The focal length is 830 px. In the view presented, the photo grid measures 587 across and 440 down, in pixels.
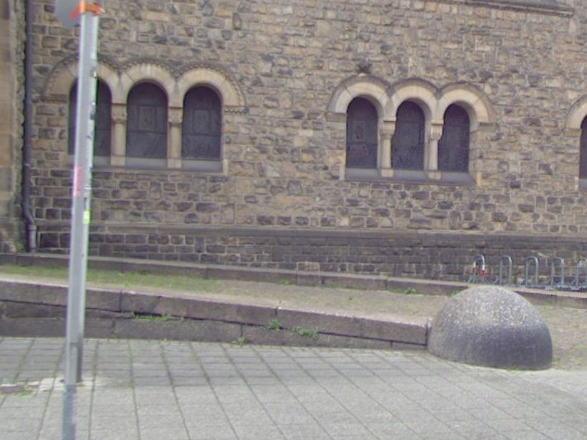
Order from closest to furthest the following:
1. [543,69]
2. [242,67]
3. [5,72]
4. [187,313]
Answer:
[187,313]
[5,72]
[242,67]
[543,69]

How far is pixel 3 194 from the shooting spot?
13.6m

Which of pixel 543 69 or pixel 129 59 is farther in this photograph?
pixel 543 69

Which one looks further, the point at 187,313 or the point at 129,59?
the point at 129,59

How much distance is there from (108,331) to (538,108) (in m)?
11.8

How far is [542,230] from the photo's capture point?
17409 mm

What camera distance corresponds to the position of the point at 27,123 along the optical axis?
15.2m

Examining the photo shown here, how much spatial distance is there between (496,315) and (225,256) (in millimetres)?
8486

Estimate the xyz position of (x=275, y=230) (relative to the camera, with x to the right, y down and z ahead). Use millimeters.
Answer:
(-324, 213, 16132)

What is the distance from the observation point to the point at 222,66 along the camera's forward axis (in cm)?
1595

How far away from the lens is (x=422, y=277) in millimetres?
14540

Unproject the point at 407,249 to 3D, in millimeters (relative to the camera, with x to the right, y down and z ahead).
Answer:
(2338, 568, 16661)

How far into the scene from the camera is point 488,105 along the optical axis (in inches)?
676

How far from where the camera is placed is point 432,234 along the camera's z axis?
16824 mm

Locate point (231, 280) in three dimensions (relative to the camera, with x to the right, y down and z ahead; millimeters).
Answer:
(-1015, 974, 13930)

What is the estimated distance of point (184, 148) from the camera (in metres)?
16.3

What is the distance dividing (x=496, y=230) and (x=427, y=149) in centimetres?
218

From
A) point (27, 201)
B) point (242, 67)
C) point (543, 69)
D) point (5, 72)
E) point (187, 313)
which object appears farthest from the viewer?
point (543, 69)

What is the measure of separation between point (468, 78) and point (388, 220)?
10.9ft

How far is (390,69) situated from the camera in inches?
659

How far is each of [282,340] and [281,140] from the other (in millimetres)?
8056

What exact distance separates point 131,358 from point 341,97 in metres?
9.87

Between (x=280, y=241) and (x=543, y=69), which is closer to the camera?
(x=280, y=241)
